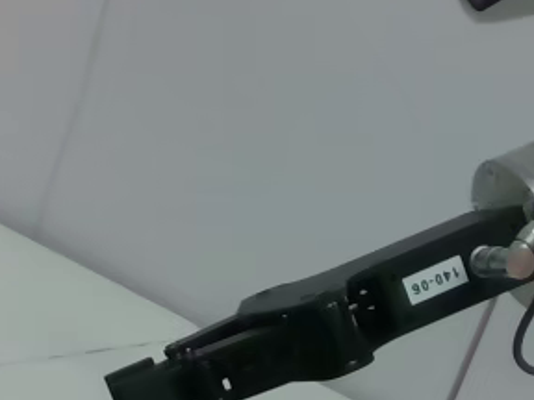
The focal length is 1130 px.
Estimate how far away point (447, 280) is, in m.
0.419
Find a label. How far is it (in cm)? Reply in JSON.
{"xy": [449, 275], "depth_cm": 41.8}
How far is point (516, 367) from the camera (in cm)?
78.4
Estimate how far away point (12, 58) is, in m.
0.961
